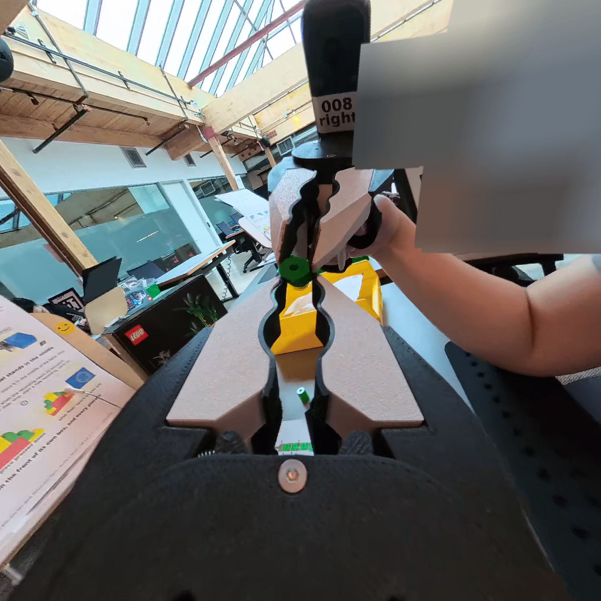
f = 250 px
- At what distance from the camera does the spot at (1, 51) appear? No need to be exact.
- The spot at (1, 51) is at a depth of 7 feet.
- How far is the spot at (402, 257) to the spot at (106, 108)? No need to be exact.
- Measured in 3D, the distance from the spot at (402, 257) to the spot at (106, 108) is 20 feet.
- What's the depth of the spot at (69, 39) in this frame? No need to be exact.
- The spot at (69, 39) is at a depth of 11 feet.
